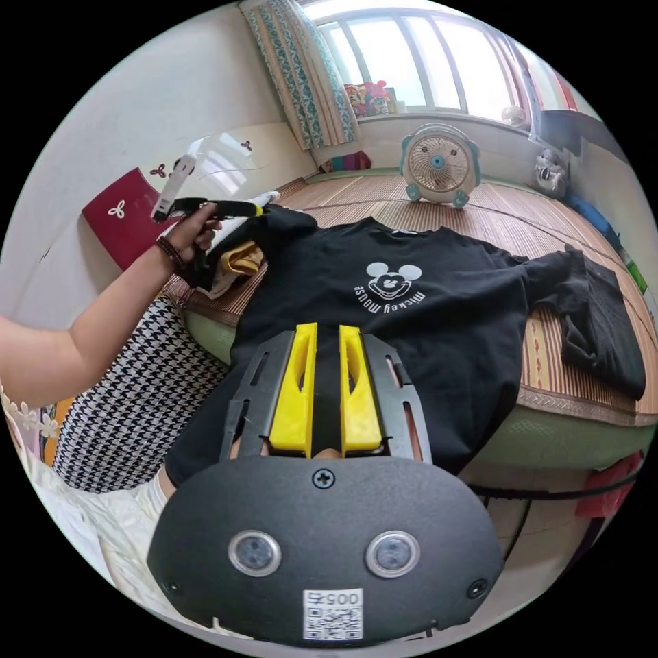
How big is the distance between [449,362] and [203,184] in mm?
1426

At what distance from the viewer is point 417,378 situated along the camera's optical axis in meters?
0.290

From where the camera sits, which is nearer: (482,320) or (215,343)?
(482,320)

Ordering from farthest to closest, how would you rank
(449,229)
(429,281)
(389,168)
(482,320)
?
(389,168) → (449,229) → (429,281) → (482,320)

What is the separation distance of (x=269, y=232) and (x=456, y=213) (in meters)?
0.737

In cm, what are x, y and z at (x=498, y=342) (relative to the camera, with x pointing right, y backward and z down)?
(29.4, -26.3, 1.7)

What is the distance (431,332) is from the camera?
332 millimetres

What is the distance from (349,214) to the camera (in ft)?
2.506

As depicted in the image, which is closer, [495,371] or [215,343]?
[495,371]

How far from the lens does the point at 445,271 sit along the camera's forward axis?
0.413 m

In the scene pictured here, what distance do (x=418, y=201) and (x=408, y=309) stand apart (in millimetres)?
720

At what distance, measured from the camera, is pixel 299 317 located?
1.451 feet

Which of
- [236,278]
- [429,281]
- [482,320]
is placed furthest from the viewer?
[236,278]

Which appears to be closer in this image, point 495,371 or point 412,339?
point 495,371

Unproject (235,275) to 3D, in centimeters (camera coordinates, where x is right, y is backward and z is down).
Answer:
(-33.4, -59.9, -19.7)

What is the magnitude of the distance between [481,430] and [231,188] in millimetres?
1599

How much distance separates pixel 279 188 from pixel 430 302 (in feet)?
5.391

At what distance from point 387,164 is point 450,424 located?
7.167ft

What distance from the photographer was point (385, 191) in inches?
35.59

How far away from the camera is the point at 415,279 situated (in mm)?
422

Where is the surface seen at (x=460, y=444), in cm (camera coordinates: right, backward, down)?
(18.1, -20.6, 15.6)

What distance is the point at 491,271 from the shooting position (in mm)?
367

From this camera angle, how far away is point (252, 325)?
462 mm
